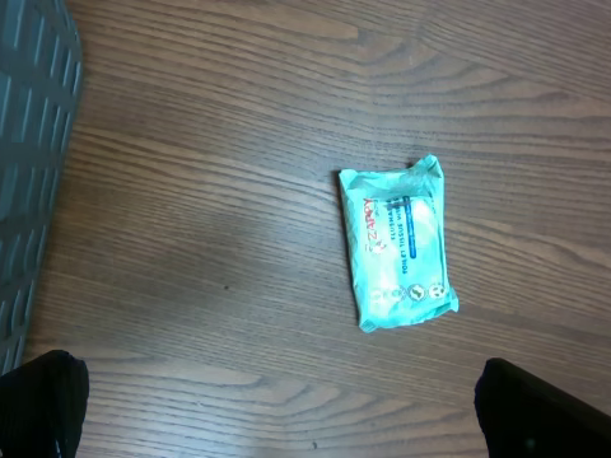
The real width of the teal packet is roughly 7.1 cm.
The longest visible dimension of the teal packet is 12.0 cm.
